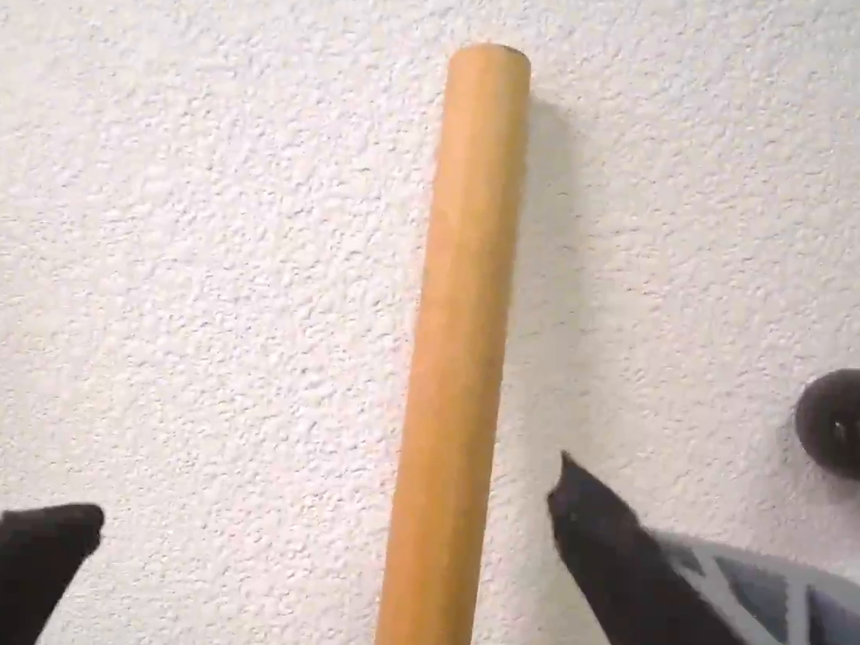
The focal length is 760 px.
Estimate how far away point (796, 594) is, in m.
0.078
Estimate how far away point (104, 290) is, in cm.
32.8
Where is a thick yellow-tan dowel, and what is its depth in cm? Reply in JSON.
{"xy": [444, 475], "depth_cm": 23.6}
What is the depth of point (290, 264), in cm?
30.7
